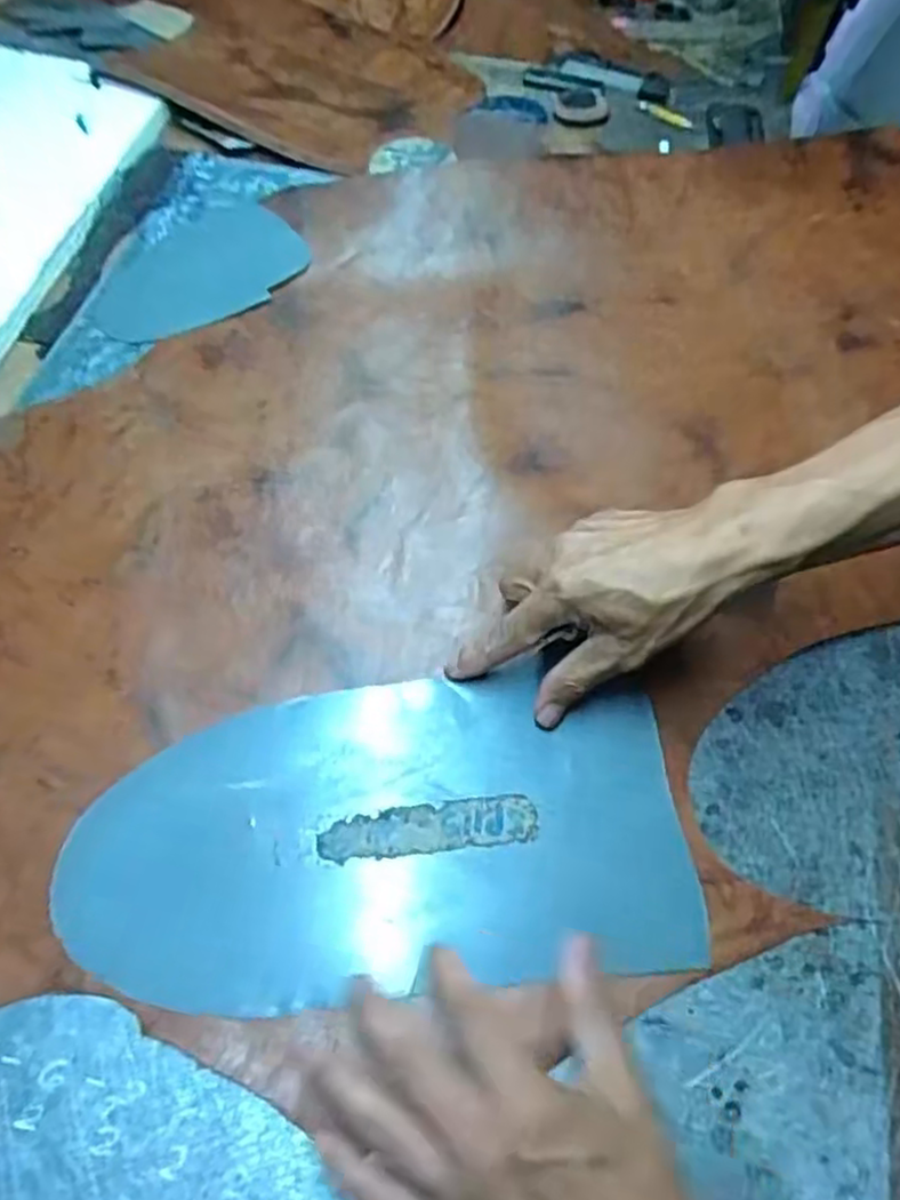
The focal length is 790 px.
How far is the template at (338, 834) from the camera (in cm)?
39.6
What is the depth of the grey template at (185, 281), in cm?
61.1
